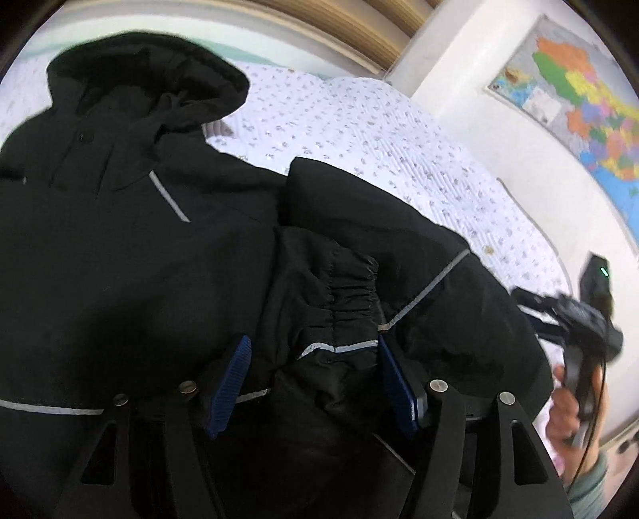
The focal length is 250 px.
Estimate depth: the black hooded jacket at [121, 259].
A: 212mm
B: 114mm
B: 114mm
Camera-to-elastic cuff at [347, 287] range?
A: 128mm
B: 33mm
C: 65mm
A: 128mm
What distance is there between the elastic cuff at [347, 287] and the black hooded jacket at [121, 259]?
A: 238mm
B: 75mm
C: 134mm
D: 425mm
C: 134mm
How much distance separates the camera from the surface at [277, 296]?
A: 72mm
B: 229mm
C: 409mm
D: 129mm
D: 129mm
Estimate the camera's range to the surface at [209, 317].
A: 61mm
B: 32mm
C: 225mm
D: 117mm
D: 117mm
